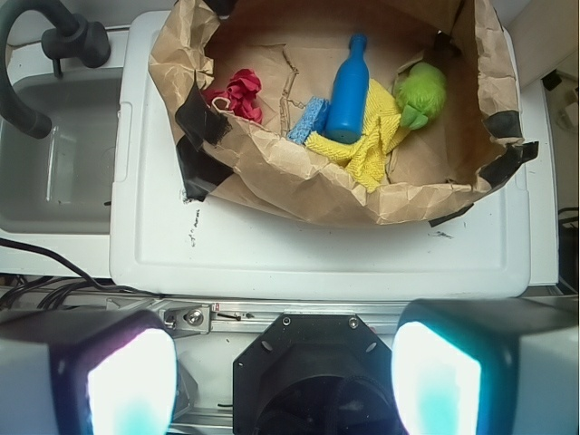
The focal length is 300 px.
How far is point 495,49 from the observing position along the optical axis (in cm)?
18.2

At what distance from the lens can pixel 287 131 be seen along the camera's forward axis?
289 mm

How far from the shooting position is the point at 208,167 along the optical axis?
22.2 cm

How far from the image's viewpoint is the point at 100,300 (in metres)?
0.30

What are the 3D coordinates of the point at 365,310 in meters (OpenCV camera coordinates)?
(0.084, 0.083, 0.278)

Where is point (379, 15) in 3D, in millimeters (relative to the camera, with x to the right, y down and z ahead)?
(101, -201, 278)

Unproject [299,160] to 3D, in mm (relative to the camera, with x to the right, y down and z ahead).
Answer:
(14, -35, 174)

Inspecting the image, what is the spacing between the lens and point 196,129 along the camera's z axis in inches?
7.32

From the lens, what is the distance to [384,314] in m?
0.28

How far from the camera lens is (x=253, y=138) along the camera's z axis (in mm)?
175

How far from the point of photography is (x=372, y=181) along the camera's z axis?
275mm

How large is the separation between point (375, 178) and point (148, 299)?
0.811ft

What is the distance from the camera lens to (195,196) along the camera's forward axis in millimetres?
282
